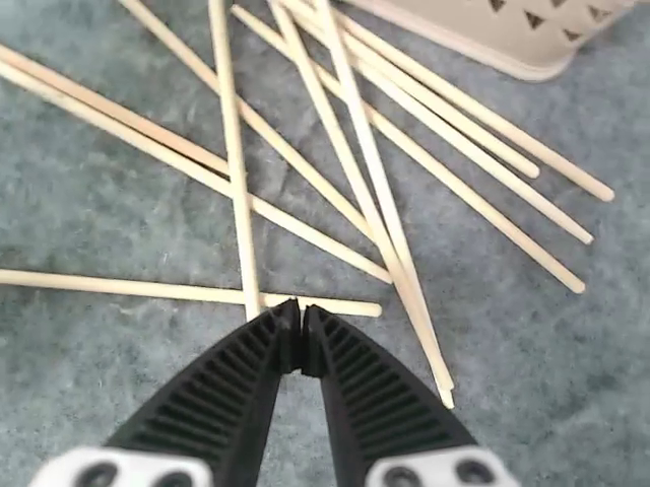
**Question:** Give an estimate of the distance between the surface at (199, 378) and the surface at (287, 97).
**Answer:** About 13.3 centimeters

**Question:** how far away is the surface at (198, 18) from the camera in this shot
**Answer:** About 19.5 centimeters

**Question:** how far away is the surface at (224, 308) from the camera in this shot
**Answer:** About 19.1 centimeters

**Question:** Which of the surface at (199, 378) and the surface at (503, 450) is the camera farther from?
**Answer:** The surface at (503, 450)

**Question:** In three-dimensional space, how far apart are the surface at (224, 308) and the surface at (198, 18)?
**Answer:** About 12.3 centimeters

**Question:** I'd like the distance from the camera to the surface at (287, 97).
**Answer:** About 19.5 centimeters

**Question:** So how far away from us is the surface at (84, 52) in this picture?
**Answer:** About 19.1 centimeters

